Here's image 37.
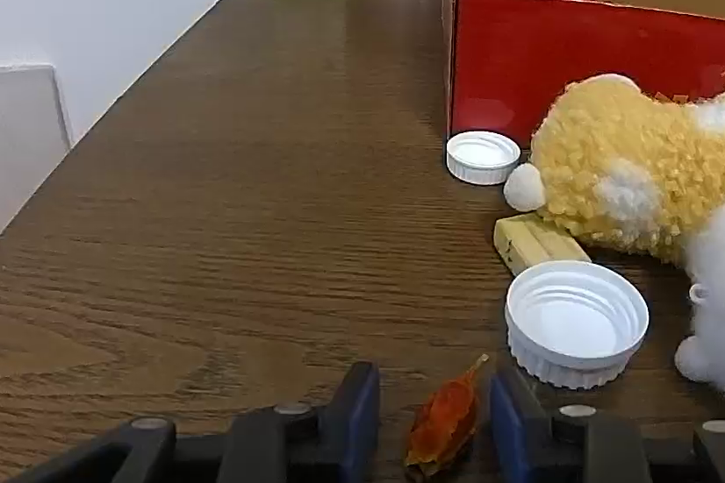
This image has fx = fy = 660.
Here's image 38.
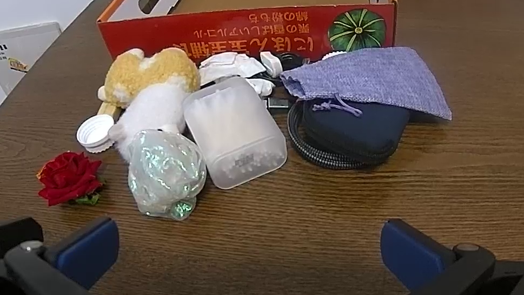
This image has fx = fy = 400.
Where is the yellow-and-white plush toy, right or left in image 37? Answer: right
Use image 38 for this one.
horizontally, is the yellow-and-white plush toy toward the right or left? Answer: left
